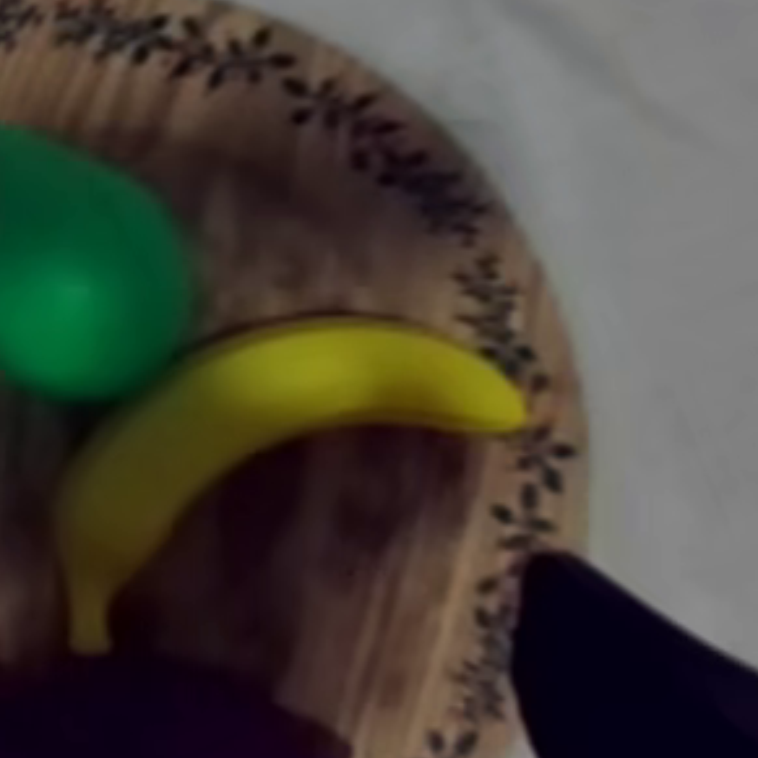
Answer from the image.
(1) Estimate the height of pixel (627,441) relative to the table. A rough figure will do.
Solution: 0.00 m
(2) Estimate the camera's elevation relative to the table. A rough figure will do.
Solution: 0.30 m
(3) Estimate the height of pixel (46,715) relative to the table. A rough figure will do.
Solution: 0.04 m
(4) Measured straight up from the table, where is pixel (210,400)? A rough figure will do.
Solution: 0.03 m
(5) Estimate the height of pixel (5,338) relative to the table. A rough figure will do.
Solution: 0.04 m
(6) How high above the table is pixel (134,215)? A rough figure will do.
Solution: 0.05 m
